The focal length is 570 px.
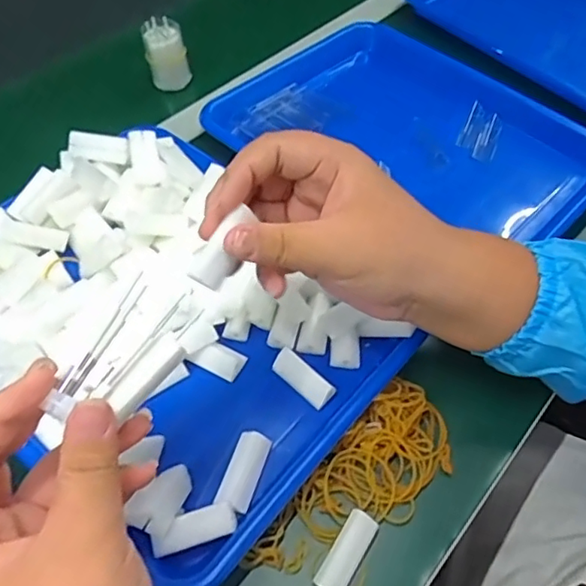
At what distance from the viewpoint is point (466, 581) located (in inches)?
19.84

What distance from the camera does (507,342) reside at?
33.5 centimetres

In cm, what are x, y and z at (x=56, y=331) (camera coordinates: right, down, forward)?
(-15.4, 2.5, 40.4)

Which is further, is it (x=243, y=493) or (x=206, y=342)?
(x=206, y=342)

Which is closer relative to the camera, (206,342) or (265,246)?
(265,246)

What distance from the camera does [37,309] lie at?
411 mm

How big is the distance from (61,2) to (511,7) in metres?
1.574

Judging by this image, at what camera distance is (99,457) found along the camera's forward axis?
244mm

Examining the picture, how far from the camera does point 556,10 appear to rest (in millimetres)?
715

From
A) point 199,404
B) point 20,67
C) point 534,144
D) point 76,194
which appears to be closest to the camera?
point 199,404

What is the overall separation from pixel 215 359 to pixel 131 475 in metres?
0.132

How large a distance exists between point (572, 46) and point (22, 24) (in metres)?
1.771

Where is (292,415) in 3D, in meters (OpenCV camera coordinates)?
(0.002, 0.082, 0.394)

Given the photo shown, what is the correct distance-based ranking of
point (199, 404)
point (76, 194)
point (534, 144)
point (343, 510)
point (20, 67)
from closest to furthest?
point (343, 510) < point (199, 404) < point (76, 194) < point (534, 144) < point (20, 67)

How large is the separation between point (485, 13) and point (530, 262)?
1.950 ft

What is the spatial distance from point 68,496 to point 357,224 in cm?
17.6

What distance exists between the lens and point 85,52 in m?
1.986

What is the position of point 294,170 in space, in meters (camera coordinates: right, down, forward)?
(0.002, -0.066, 0.307)

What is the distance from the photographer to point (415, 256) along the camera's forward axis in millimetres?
306

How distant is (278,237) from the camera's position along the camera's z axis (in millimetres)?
296

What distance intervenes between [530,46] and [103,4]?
4.963ft

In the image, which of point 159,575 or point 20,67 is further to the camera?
point 20,67

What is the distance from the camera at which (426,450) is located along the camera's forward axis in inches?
14.46
